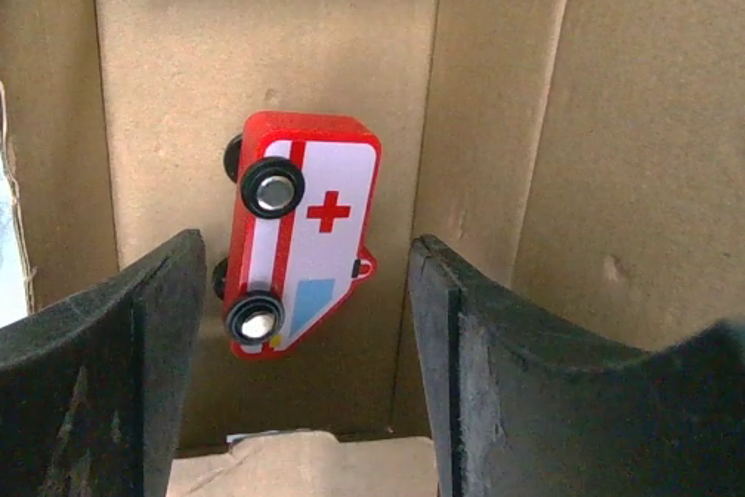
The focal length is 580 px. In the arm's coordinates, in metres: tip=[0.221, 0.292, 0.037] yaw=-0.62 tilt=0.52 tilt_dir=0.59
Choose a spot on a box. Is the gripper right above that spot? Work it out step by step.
Box: at (571, 83)
Where the gripper would land: (315, 230)
Error right in the picture: about 0.043 m
Error up in the picture: about 0.047 m
Picture right, in the arm's axes = (cos(yaw), sin(yaw)) = (cos(-0.62), sin(-0.62)) = (0.814, -0.581)
Picture up, in the arm's axes = (-sin(yaw), cos(yaw)) = (0.581, 0.814)
Move = error right * picture right + error up * picture up = 0.043 * (0.814, -0.581) + 0.047 * (0.581, 0.814) = (0.062, 0.013) m
Goal = tip + move = (0.221, 0.292) + (0.062, 0.013) = (0.283, 0.305) m
Distance to move = sqrt(0.062^2 + 0.013^2) = 0.063 m
Lined up (within 0.02 m)? 0.063 >= 0.02, so no
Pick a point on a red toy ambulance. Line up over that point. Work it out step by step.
Red toy ambulance: at (305, 169)
Where the gripper would land: (315, 230)
Error right in the picture: about -0.003 m
Error up in the picture: about 0.018 m
Picture right, in the arm's axes = (cos(yaw), sin(yaw)) = (cos(-0.62), sin(-0.62)) = (0.814, -0.581)
Picture up, in the arm's axes = (-sin(yaw), cos(yaw)) = (0.581, 0.814)
Move = error right * picture right + error up * picture up = -0.003 * (0.814, -0.581) + 0.018 * (0.581, 0.814) = (0.008, 0.016) m
Goal = tip + move = (0.221, 0.292) + (0.008, 0.016) = (0.229, 0.308) m
Distance to move = sqrt(0.008^2 + 0.016^2) = 0.018 m
Lined up before moving (within 0.02 m)? 0.018 < 0.02, so yes
